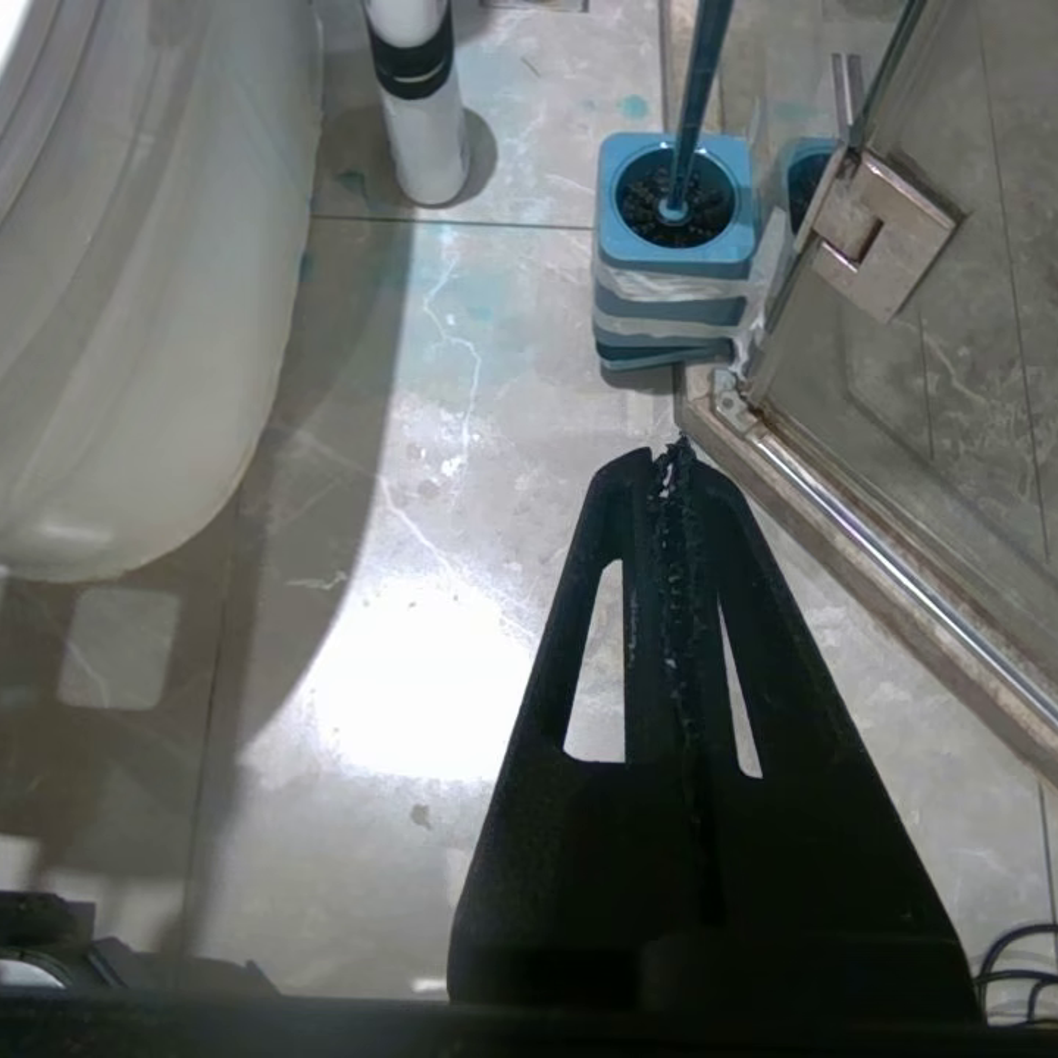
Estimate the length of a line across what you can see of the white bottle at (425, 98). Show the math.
Actual size ≈ 5.4 cm
Endpoints: (382, 105), (458, 94)
Size in pixels = √((458 − 382)² + (105 − 94)²) = 77 px
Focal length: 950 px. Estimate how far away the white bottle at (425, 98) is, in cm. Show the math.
Depth = focal length × actual size ÷ size in pixels = 950 × 5.4 ÷ 77 = 66.6 cm
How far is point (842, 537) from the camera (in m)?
0.648
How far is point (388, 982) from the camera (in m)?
0.597
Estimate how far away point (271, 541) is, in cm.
69.4
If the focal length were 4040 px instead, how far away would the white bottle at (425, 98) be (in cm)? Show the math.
Depth = focal length × actual size ÷ size in pixels = 4040 × 5.4 ÷ 77 = 283.3 cm
